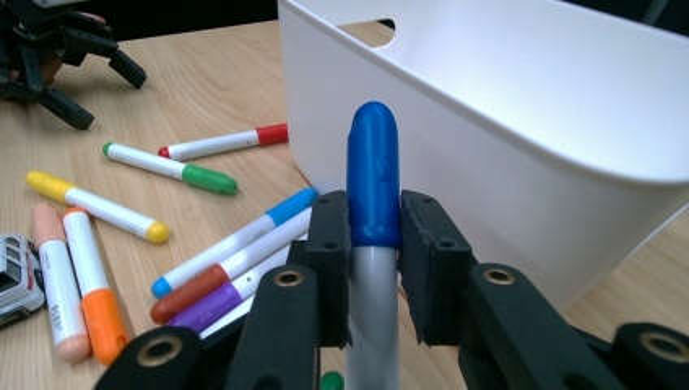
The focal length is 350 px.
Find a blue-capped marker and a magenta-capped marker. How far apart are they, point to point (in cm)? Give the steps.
Blue-capped marker: pixel (303, 199), depth ≈ 27.7 cm
Magenta-capped marker: pixel (223, 299), depth ≈ 21.1 cm
Difference in the image plane ≈ 7.2 cm
Depth difference = 27.7 − 21.1 = 6.6 cm
Distance = √(difference in the image plane² + depth difference²) = √(7.2² + 6.6²) = 9.8 cm
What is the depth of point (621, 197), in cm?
10.7
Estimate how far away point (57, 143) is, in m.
0.332
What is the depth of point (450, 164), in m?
0.148
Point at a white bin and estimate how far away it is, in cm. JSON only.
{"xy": [532, 88], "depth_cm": 28.3}
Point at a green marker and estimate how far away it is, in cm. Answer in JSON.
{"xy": [202, 177], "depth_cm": 29.0}
